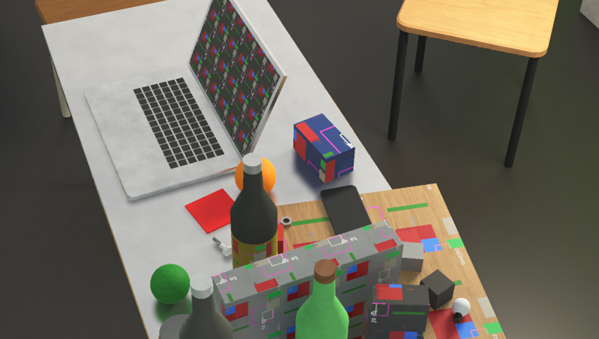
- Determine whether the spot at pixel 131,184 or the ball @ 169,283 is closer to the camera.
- the ball @ 169,283
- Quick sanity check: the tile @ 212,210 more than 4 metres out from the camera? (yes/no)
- no
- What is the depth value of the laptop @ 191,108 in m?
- ~1.92 metres
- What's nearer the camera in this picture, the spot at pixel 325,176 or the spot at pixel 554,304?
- the spot at pixel 325,176
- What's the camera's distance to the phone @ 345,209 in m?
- ~1.72 metres
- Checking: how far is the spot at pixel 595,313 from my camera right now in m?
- ~2.49 metres
